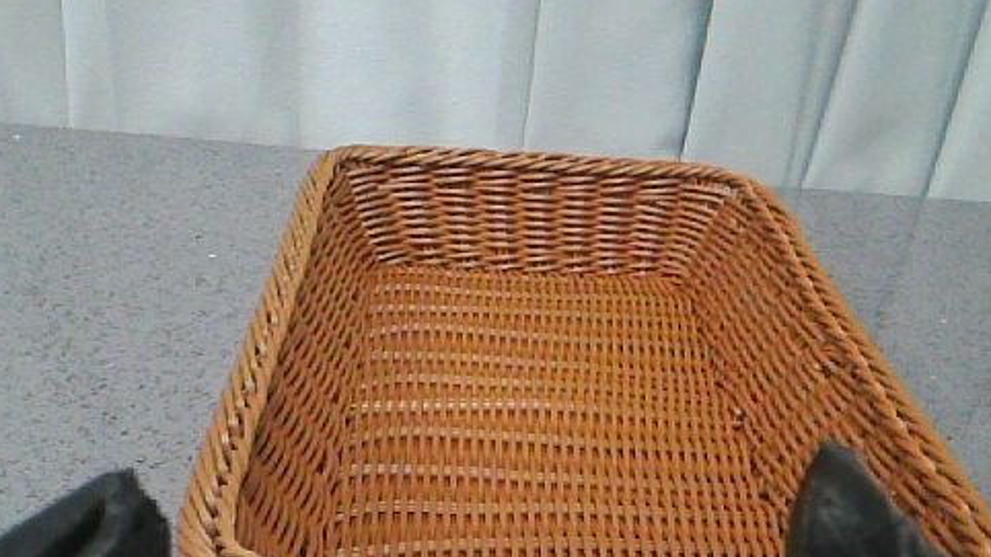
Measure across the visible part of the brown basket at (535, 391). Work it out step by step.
Actual size ≈ 24.1 cm
Edges: (214, 419), (924, 419)
Apparent size = 924 - 214 = 710 px
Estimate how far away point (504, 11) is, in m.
0.66
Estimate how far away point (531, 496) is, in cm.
38.5
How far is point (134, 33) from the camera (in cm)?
66.4
